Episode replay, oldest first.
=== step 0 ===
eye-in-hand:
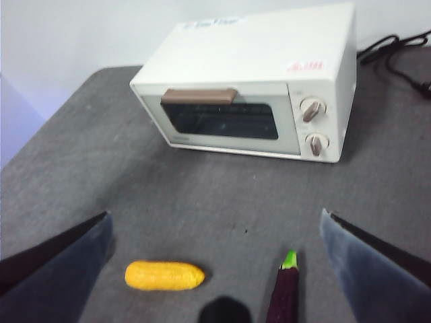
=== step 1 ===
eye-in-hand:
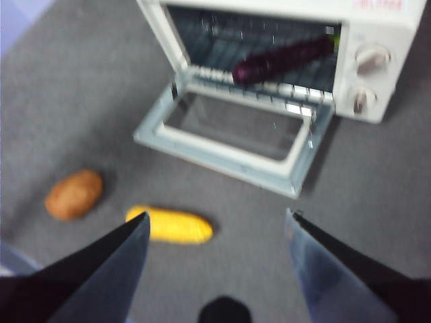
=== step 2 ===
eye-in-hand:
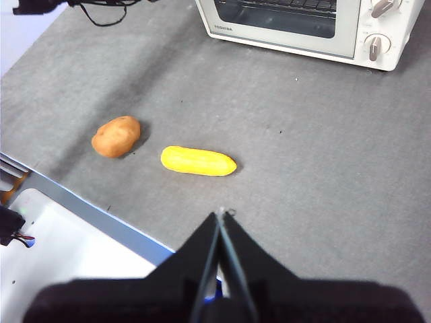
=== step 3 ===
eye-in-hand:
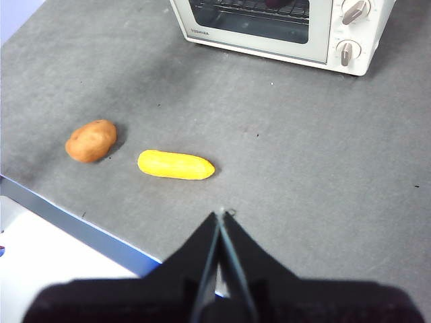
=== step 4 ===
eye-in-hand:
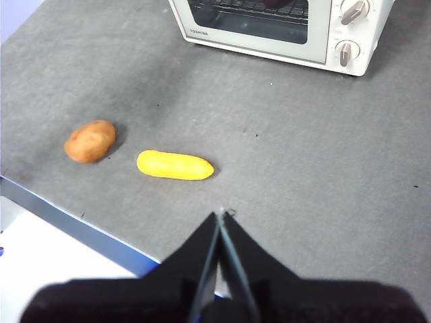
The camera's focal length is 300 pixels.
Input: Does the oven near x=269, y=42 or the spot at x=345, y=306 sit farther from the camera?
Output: The oven near x=269, y=42, by depth.
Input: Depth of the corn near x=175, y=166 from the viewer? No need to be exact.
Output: Maybe 49 cm.
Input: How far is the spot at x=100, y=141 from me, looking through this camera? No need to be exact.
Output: Depth: 54 cm.
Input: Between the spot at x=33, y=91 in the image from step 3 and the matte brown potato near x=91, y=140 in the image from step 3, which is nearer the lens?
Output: The matte brown potato near x=91, y=140 in the image from step 3 is nearer the lens.
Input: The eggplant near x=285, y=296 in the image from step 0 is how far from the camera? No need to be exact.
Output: Its depth is about 41 cm.
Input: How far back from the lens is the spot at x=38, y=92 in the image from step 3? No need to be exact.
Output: Close to 70 cm.
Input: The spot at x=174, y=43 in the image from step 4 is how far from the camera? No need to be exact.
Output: It's 68 cm away.
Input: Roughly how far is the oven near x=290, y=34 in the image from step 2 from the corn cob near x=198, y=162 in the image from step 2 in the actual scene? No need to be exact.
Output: About 28 cm.
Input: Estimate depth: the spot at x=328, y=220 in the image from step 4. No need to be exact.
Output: The spot at x=328, y=220 in the image from step 4 sits about 44 cm away.
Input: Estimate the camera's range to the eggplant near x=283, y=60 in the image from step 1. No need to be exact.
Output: Close to 43 cm.
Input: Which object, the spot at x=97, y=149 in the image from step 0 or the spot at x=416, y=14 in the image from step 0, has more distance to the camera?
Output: The spot at x=97, y=149 in the image from step 0.
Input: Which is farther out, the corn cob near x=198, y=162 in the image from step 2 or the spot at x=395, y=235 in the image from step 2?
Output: The corn cob near x=198, y=162 in the image from step 2 is further.
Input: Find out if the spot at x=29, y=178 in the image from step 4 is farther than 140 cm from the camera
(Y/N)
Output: N.
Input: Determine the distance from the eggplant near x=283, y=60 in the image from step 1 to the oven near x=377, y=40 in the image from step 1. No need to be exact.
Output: About 13 cm apart.
